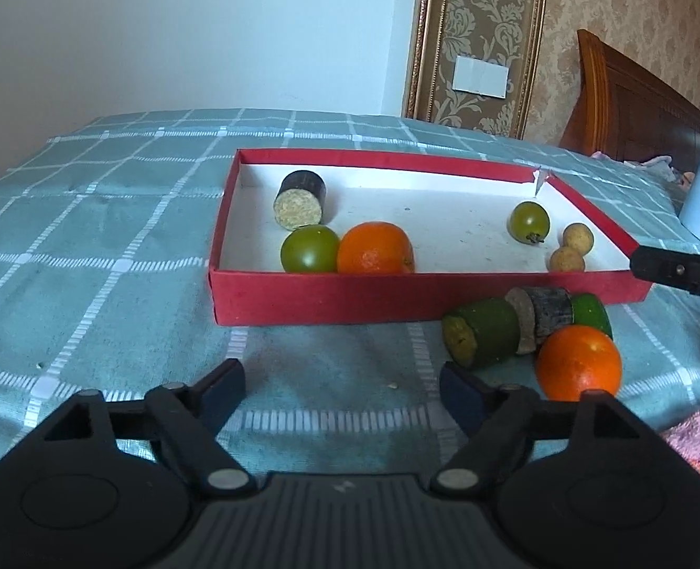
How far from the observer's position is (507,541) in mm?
46

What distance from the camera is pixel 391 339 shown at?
19.6 cm

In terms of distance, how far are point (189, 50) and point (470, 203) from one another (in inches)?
27.92

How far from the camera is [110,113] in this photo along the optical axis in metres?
0.694

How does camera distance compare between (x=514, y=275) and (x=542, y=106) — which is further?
(x=542, y=106)

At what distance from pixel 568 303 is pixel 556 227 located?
18.4 cm

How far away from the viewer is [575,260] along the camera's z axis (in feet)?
0.804

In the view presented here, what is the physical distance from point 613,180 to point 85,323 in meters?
0.769

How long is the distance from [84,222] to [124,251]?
0.231ft

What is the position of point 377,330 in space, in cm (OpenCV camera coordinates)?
(1.4, 2.3, 19.9)

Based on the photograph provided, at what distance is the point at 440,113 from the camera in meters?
0.870

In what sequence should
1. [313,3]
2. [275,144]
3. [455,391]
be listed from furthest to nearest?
[313,3]
[275,144]
[455,391]

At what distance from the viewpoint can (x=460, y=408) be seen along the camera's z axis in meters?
0.122

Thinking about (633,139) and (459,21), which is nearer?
(459,21)

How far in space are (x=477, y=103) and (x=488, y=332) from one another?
2.969 feet

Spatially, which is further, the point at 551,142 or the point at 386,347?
the point at 551,142

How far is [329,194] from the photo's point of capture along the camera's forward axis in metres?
0.325

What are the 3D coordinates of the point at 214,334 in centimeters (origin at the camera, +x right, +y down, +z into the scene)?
(-6.6, 2.5, 18.3)

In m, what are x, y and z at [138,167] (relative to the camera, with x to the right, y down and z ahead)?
(-0.222, -0.122, 0.355)

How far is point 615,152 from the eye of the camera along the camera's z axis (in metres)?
1.044

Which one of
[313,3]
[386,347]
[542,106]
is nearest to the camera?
[386,347]

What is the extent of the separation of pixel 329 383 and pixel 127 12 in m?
0.870

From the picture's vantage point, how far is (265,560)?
4.3 centimetres
